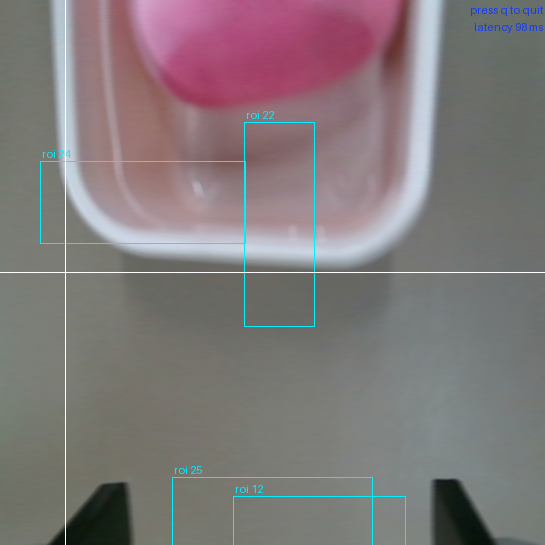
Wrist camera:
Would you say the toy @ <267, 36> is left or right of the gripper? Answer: left
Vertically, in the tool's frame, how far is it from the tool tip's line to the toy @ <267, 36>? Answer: up 21.1 centimeters
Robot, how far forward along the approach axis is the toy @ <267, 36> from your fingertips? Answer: 19.2 centimeters
